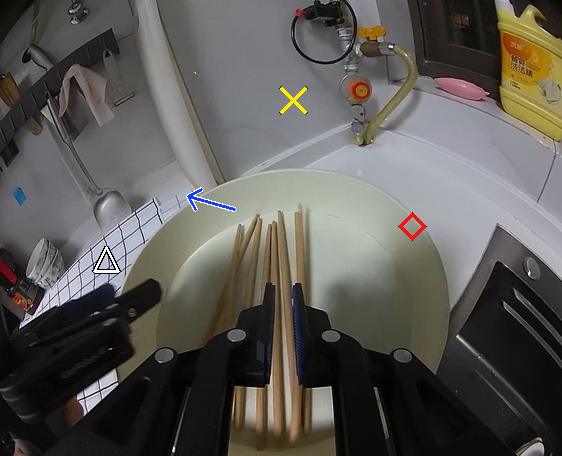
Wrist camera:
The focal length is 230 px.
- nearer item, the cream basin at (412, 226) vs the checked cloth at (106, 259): the cream basin
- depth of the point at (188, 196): 404 millimeters
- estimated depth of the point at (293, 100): 333 millimeters
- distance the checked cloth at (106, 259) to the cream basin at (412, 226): 493 millimeters
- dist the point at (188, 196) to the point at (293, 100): 254 millimeters
